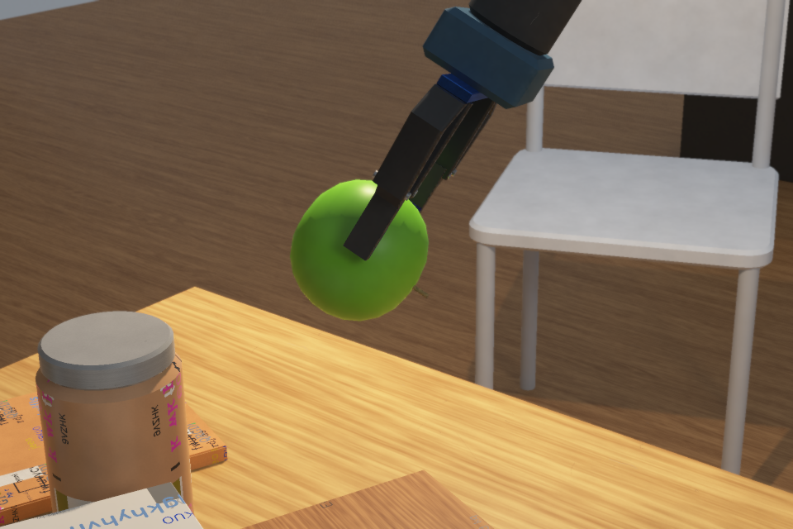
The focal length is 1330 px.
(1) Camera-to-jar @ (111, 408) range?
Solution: 0.70 meters
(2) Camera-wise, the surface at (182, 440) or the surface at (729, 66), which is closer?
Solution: The surface at (182, 440)
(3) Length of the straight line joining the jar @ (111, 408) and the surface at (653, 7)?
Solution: 1.63 meters
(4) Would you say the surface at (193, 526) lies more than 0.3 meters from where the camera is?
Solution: Yes
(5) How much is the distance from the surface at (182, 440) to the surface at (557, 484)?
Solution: 0.25 meters
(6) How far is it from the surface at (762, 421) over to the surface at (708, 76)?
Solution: 0.62 meters
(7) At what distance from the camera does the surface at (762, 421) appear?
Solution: 2.34 meters
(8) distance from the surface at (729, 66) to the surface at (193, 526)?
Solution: 1.69 meters
